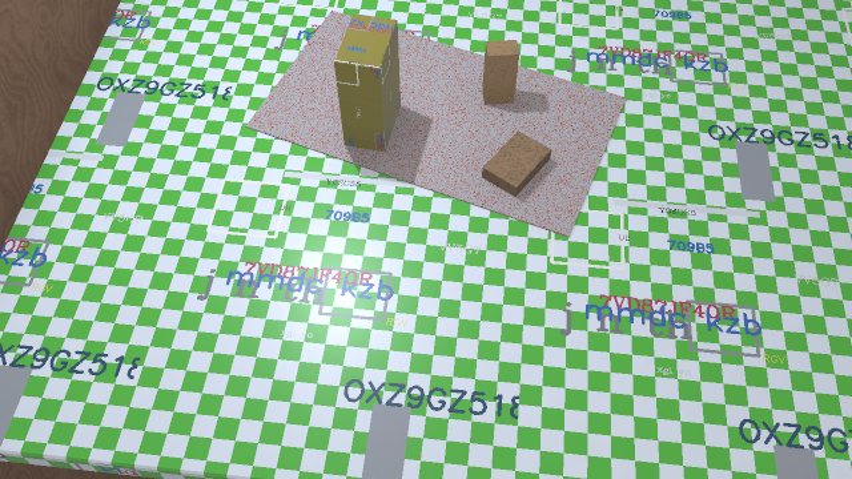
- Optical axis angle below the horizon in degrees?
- ~55°.
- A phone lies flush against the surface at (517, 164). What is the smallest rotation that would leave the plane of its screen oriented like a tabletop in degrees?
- ~0°.
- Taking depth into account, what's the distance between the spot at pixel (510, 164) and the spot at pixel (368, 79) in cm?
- ~17.8 centimetres.
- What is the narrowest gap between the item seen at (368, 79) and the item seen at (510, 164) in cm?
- ~11.1 centimetres.
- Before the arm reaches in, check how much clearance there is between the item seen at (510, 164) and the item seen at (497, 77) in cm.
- ~5.7 centimetres.
